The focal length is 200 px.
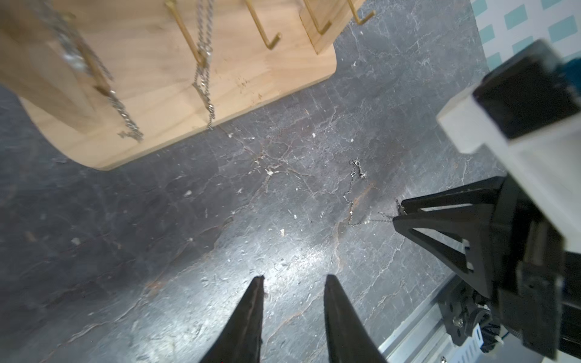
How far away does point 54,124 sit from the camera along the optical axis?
0.13 meters

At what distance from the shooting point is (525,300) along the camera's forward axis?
0.11m

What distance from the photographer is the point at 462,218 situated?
0.464 feet

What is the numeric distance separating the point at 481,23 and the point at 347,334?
68.7cm

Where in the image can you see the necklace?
[350,212]

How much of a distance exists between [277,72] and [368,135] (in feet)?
0.44

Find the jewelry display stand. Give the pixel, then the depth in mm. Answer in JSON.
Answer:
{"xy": [163, 104], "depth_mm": 153}

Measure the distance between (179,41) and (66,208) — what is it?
0.452 ft

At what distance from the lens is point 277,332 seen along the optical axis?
0.18 metres

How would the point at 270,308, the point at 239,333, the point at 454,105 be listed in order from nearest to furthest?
1. the point at 239,333
2. the point at 454,105
3. the point at 270,308

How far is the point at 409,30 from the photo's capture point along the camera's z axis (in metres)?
0.32

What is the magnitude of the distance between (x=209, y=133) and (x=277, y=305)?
157 millimetres

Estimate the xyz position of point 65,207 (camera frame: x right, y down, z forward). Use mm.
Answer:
(-149, 20, 133)

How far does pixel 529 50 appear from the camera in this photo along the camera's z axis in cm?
9.4

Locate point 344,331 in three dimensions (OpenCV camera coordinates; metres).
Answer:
(0.016, 0.046, 0.064)

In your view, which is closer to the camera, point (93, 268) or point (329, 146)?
point (93, 268)

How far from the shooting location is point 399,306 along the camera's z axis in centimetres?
24.9

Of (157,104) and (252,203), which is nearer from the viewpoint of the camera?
(157,104)

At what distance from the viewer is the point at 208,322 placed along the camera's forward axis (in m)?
0.16
